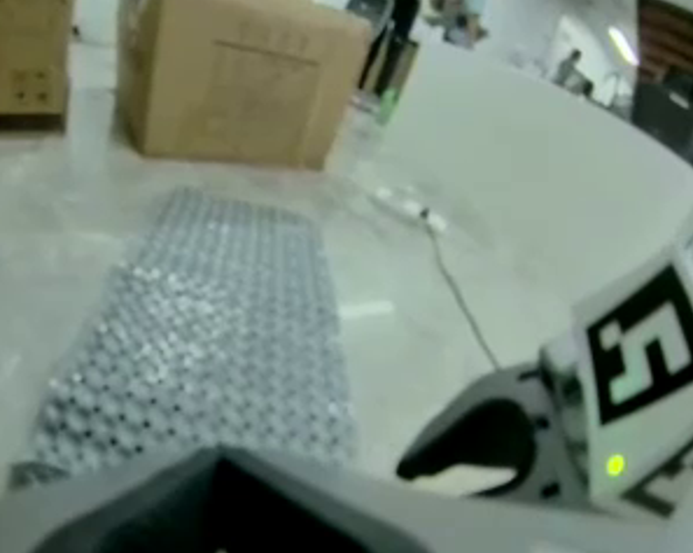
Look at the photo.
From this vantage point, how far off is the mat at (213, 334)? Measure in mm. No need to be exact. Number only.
430

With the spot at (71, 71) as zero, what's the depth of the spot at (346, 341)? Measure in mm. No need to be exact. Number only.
-580

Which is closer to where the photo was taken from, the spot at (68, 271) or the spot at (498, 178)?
spot at (68, 271)

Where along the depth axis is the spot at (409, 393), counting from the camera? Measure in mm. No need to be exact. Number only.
525

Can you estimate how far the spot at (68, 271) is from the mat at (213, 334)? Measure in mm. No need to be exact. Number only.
234

